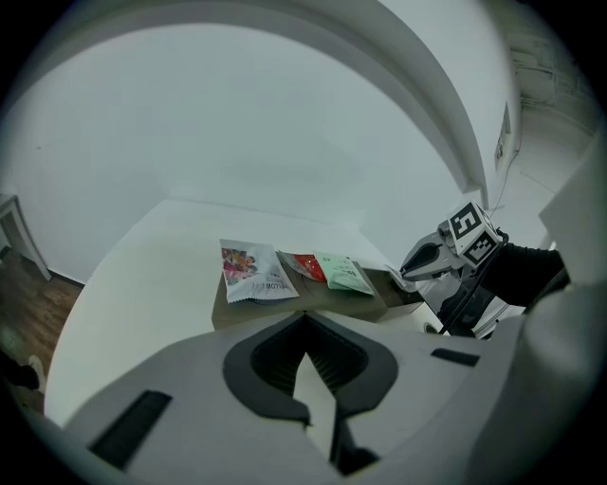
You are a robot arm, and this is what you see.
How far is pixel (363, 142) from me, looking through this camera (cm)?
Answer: 44.0
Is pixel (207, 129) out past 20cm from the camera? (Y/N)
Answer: Y
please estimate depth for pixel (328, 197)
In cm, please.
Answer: 53.8
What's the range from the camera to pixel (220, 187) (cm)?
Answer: 40.3
